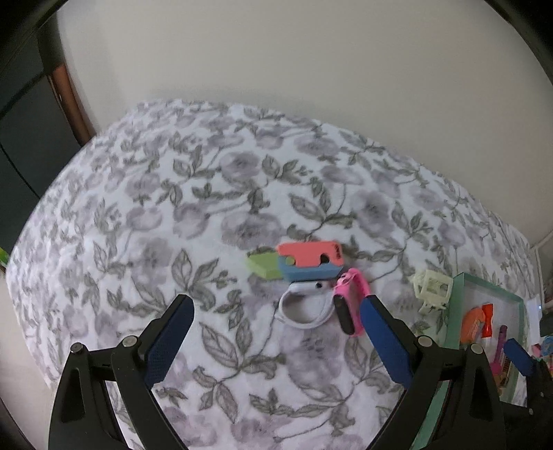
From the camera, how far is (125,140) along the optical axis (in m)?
0.374

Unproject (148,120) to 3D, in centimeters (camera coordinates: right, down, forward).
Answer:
(-32.5, -29.8, 41.0)

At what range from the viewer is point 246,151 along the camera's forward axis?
1.096ft

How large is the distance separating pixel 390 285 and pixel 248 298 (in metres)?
0.170

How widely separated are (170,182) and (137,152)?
0.153m

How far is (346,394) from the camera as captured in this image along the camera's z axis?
6.65 inches

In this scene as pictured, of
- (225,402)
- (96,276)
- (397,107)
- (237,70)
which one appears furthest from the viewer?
(237,70)

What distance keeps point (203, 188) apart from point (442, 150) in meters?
0.463

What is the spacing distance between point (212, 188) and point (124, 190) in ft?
0.561

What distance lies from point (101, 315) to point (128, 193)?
0.664 feet

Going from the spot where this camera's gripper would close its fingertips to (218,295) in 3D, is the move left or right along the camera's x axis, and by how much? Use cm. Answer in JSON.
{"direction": "left", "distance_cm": 6.2}

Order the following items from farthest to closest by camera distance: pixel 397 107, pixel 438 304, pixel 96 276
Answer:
pixel 397 107
pixel 96 276
pixel 438 304

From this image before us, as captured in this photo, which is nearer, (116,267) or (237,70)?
(116,267)

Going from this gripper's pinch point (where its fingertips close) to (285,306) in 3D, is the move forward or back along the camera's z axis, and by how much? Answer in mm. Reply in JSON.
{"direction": "forward", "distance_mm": 86}

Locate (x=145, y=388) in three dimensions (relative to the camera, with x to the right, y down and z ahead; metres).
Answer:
(-0.040, 0.046, 0.044)

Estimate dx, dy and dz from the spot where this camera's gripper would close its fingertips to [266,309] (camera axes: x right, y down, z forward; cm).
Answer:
(-0.9, 4.1, 8.4)

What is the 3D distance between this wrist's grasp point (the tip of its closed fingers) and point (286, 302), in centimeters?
9.6

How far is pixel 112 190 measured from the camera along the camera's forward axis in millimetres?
296

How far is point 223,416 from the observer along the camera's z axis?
6.11 inches

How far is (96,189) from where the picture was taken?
29.9cm

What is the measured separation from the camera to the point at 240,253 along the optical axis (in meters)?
0.245

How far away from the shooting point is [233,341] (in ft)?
0.648

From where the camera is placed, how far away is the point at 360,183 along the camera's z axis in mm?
305

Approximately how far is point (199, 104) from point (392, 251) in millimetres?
529

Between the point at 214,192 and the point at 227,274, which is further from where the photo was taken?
the point at 214,192

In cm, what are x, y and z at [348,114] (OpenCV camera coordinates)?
(14.9, -25.3, 36.3)
